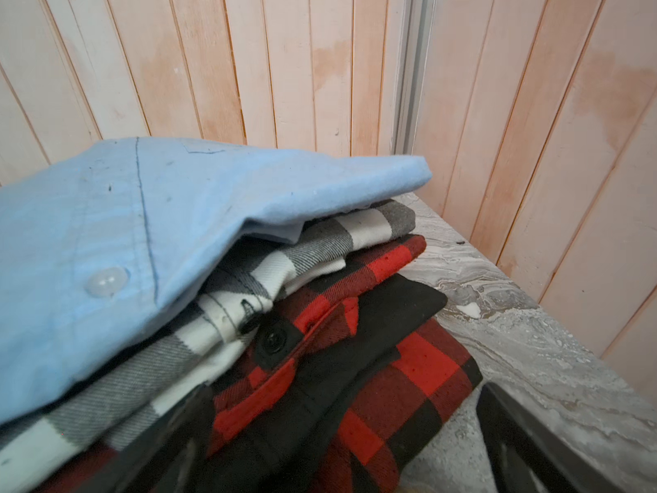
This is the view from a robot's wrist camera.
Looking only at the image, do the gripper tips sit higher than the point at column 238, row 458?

yes

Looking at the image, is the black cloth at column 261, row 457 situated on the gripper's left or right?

left

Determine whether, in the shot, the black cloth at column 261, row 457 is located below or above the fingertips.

below

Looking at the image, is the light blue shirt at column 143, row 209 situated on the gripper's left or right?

left

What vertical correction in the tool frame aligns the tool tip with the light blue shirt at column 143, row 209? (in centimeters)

4.0 cm up

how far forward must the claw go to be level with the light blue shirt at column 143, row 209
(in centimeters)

around 6.8 cm

